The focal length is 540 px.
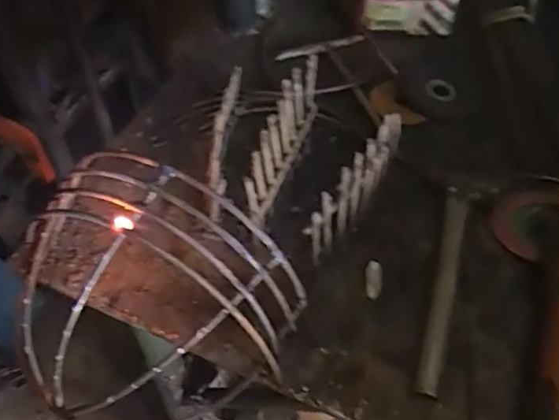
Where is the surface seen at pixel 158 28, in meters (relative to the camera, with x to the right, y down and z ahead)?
(-0.359, -0.538, 1.595)

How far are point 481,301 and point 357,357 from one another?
0.427 ft

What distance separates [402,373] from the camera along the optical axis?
0.451 metres

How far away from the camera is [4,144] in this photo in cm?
127.3

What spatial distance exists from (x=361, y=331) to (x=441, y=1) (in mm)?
447

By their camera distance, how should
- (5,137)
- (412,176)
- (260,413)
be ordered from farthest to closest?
(5,137) > (260,413) > (412,176)

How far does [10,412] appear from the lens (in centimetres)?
126.3

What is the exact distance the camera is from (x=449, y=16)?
698 mm

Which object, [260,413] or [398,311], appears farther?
[260,413]

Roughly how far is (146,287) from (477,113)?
0.437 metres

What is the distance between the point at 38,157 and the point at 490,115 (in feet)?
3.505

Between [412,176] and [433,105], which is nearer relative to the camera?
[412,176]

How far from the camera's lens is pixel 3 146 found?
127.4 centimetres

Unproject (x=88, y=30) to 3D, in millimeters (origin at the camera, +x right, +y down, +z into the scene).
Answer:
(-530, -498, 1487)

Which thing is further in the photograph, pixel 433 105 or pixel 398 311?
pixel 433 105

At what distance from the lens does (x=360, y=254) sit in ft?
1.725

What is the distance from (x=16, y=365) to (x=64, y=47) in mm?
816

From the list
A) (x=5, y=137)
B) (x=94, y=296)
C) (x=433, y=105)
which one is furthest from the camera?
(x=5, y=137)

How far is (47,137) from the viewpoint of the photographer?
58.65 inches

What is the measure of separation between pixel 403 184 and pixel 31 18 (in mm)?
1147

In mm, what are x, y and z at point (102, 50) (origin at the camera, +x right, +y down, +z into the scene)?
(-520, -468, 1579)

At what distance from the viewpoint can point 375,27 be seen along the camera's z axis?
0.715 meters

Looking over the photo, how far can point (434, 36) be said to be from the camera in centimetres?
73.8
